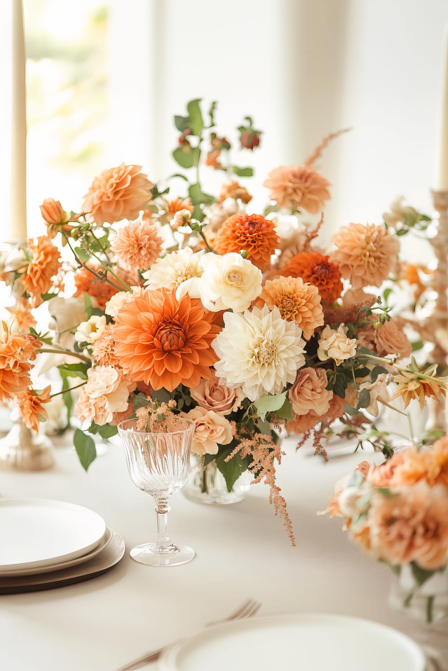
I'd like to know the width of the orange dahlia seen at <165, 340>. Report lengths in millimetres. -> About 120 millimetres.
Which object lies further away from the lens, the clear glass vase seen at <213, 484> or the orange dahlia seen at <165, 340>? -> The clear glass vase.
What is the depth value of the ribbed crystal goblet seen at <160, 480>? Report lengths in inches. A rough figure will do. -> About 45 inches.
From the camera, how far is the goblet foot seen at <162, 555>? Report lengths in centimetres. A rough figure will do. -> About 117 centimetres.
